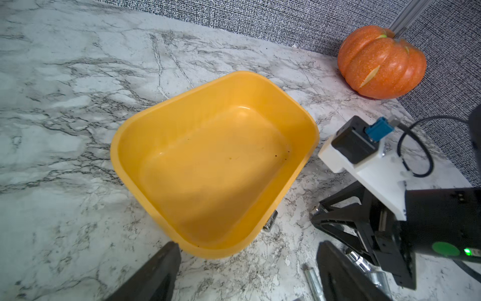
[request] Let me know whether the box exceeds 400 mm in width.
[reply] no
